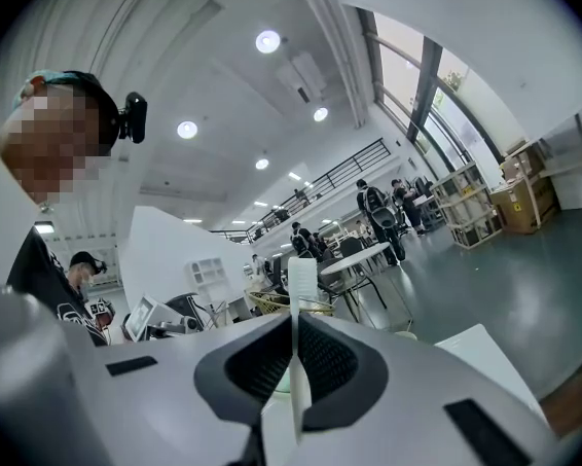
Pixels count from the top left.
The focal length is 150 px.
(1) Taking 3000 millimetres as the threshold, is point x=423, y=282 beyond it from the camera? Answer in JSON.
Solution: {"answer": false}
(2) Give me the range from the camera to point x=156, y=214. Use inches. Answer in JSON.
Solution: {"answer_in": 125.2}
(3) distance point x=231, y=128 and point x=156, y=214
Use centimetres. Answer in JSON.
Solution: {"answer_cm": 353.0}
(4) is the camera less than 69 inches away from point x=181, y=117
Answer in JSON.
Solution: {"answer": false}
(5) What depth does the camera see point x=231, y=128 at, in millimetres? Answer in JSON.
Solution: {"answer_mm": 4461}
